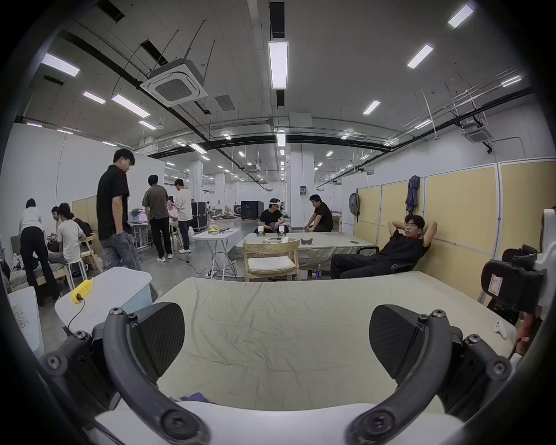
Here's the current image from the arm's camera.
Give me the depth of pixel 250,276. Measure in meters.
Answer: It's about 1.517 m away.
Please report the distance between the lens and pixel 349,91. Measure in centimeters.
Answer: Looks like 432.8 cm.
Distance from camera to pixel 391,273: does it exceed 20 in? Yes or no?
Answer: Yes.
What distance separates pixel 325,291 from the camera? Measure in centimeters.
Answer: 98.1 cm, roughly.
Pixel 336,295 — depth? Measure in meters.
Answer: That's 0.931 m.
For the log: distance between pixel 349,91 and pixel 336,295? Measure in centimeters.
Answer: Roughly 661.4 cm in a straight line.
